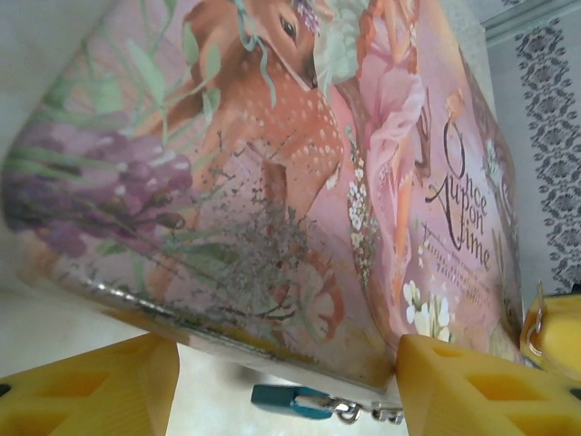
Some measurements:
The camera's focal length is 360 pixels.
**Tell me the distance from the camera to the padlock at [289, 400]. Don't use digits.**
Thirteen centimetres.

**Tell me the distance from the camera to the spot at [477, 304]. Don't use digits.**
Fifteen centimetres.

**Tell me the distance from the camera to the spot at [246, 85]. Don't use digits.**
Seven centimetres.

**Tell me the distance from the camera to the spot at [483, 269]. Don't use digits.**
Seventeen centimetres.

